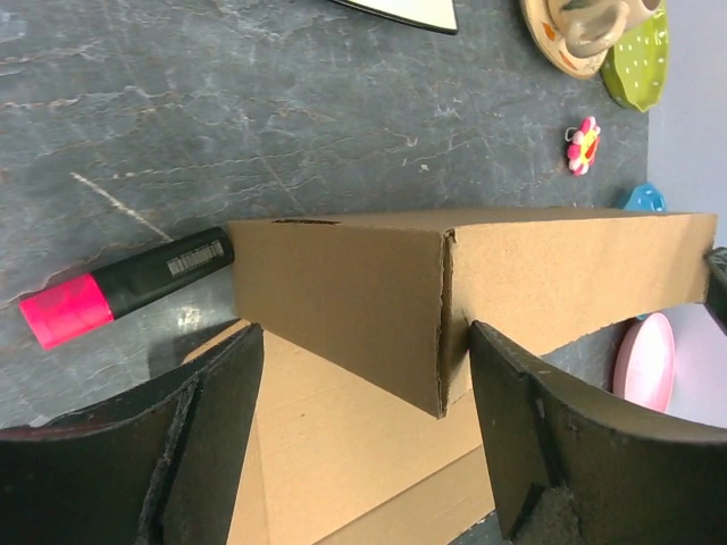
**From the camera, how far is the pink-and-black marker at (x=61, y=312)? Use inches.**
8.2 in

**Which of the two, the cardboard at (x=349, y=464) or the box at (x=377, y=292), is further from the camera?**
the cardboard

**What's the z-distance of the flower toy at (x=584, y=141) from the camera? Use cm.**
51.1 cm

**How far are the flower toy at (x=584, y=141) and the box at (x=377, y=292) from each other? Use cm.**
45.9 cm

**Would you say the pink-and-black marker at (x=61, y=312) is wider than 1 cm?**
yes

